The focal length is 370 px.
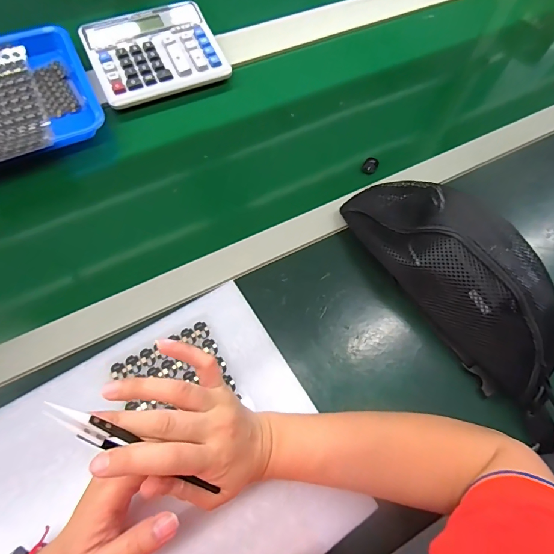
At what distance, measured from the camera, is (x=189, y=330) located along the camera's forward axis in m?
0.390

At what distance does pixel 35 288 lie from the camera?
4.202 ft

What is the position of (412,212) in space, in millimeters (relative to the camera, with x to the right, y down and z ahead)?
(160, -76, 424)

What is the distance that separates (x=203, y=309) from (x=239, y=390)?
95mm

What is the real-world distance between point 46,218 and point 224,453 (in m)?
0.659

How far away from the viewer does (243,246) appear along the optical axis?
437mm

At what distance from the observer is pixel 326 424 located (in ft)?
1.077

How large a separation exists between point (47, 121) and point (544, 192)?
796 millimetres

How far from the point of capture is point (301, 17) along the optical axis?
647 mm

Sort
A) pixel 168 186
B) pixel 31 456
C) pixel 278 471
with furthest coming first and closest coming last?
pixel 168 186
pixel 31 456
pixel 278 471

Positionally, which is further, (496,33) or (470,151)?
(496,33)

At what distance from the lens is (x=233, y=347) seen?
1.255ft

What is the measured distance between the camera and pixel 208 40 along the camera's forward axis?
560 mm

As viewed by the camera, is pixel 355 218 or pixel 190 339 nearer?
pixel 190 339

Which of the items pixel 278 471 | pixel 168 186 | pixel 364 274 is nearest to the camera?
pixel 278 471

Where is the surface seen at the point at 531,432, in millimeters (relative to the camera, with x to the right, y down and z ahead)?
(253, 154, 366)

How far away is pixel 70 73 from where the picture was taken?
1.768 ft

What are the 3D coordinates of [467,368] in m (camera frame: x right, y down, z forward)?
(0.202, 0.097, 0.389)

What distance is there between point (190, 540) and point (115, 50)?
626 mm

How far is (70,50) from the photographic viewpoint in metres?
0.547

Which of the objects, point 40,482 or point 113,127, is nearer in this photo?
point 40,482

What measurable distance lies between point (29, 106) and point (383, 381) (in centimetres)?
59.9

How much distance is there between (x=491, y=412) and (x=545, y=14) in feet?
3.430
